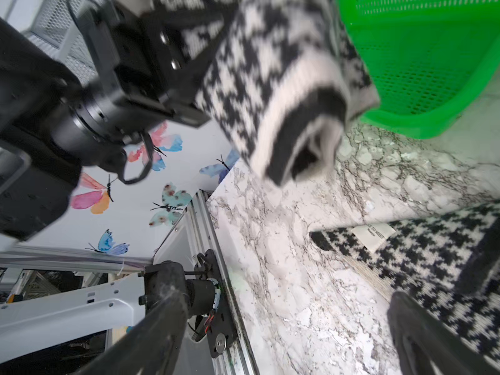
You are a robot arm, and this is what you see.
Distance from the claw tips to the green basket at pixel x=433, y=47 is estimated at 430mm.
